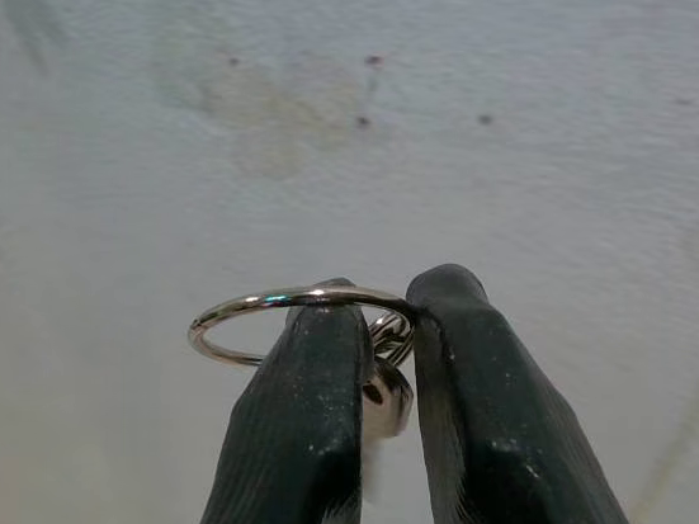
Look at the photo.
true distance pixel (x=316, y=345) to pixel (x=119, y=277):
0.297 m
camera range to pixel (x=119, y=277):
0.332 m
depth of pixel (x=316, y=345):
0.073 m
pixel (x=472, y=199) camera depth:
0.222 m
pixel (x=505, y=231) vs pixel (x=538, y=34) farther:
pixel (x=505, y=231)
